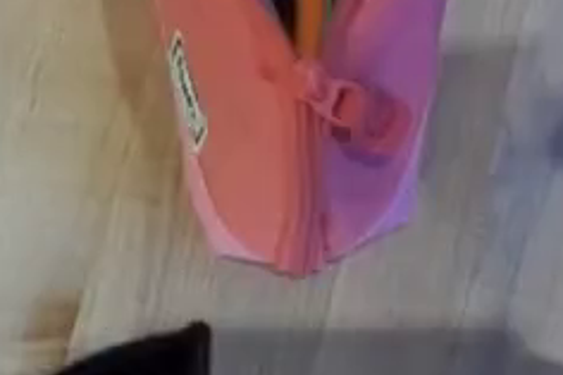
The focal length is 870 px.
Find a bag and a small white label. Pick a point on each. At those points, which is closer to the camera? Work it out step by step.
Bag: at (299, 127), depth ≈ 24.6 cm
Small white label: at (182, 82), depth ≈ 29.2 cm
Comparison: 24.6 < 29.2
Closer: bag
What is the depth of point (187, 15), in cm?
27.4
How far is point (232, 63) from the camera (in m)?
0.257
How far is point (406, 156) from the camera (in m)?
0.298
